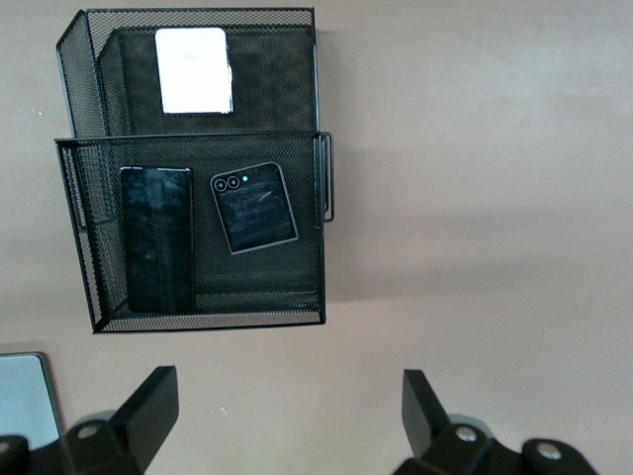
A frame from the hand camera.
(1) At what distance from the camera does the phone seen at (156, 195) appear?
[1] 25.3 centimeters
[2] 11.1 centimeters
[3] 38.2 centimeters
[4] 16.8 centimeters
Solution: [3] 38.2 centimeters
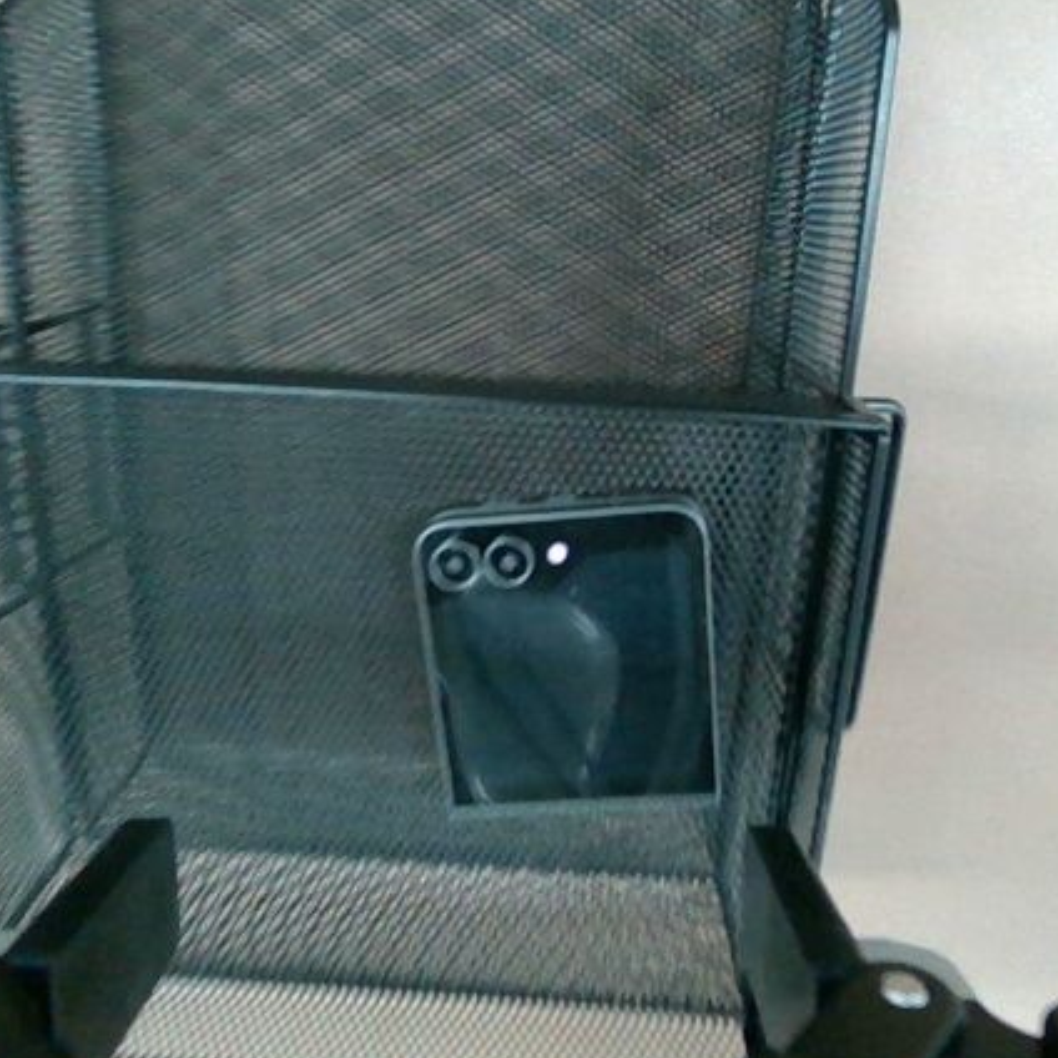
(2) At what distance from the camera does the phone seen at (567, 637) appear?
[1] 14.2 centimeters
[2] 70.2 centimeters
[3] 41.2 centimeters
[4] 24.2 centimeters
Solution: [4] 24.2 centimeters
